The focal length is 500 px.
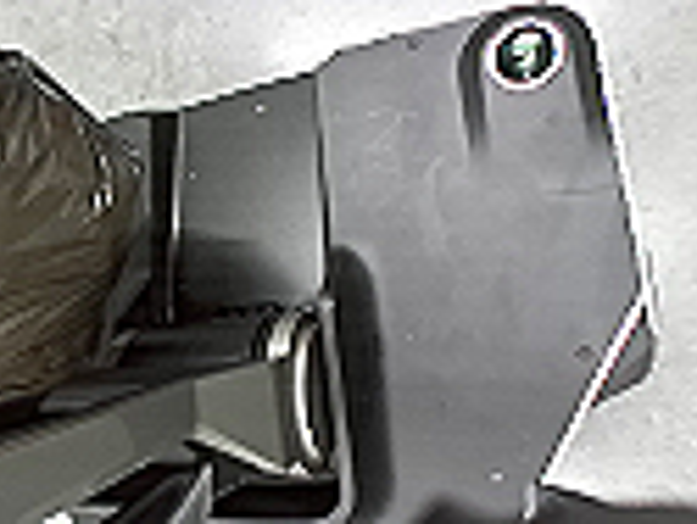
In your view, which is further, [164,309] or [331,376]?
[164,309]

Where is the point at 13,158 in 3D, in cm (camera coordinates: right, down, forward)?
(-18.2, -5.6, 25.8)

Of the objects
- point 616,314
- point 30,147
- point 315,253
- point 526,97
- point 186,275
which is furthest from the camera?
point 186,275

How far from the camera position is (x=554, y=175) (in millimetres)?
395

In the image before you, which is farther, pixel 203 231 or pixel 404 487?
pixel 203 231

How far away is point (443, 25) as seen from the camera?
0.434m

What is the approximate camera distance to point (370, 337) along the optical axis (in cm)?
40.6

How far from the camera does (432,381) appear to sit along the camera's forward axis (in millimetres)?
391

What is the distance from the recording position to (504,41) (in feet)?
1.339

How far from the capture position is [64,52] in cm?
86.9

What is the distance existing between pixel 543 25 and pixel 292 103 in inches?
9.51

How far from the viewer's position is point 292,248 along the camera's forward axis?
47.7cm

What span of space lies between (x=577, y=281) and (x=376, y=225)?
0.154 meters

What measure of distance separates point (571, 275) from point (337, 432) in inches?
8.07

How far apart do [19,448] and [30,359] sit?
0.433 ft

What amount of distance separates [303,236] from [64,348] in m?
0.233

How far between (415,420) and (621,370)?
0.153m

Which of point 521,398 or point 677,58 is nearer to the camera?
point 521,398

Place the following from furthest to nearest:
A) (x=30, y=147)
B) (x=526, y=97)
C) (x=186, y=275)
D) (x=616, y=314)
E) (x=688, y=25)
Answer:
(x=688, y=25) > (x=186, y=275) > (x=526, y=97) > (x=616, y=314) > (x=30, y=147)

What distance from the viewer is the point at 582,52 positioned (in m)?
0.399

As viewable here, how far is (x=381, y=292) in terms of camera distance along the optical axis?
410mm

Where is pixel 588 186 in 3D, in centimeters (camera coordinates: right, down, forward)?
(17.5, -5.5, 38.8)

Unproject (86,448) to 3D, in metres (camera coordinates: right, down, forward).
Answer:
(-0.109, 0.078, 0.200)
